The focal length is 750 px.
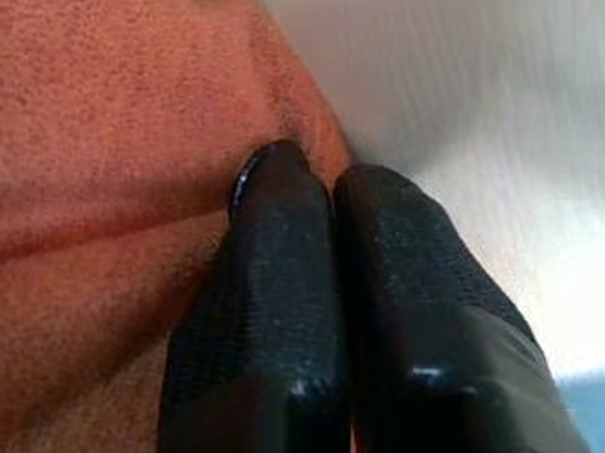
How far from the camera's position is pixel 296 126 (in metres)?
0.10

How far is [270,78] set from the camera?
3.79 inches

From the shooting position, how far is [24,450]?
0.235 feet

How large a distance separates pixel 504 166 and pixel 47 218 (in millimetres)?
56

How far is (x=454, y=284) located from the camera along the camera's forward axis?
6.9cm

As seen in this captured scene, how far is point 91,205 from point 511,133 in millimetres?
51

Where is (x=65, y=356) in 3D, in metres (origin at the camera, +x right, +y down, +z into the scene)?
(-0.023, 0.012, 0.073)

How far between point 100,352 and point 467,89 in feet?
0.17

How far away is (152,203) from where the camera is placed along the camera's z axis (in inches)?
3.31

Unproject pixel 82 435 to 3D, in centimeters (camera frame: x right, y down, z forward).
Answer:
(-2.2, 2.0, 7.5)

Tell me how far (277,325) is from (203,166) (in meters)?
0.03

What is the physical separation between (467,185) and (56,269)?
5.4 centimetres

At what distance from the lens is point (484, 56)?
0.09 metres

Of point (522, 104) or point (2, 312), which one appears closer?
point (2, 312)

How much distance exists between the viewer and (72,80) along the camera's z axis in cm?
7.5

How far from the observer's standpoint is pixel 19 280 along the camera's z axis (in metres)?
0.07

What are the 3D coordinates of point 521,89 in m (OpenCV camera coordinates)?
(0.025, -0.016, 0.087)

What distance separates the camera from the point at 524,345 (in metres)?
0.07

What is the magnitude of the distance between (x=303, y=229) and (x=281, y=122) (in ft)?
0.09

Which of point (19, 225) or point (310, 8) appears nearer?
point (19, 225)

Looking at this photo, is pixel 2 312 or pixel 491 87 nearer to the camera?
pixel 2 312
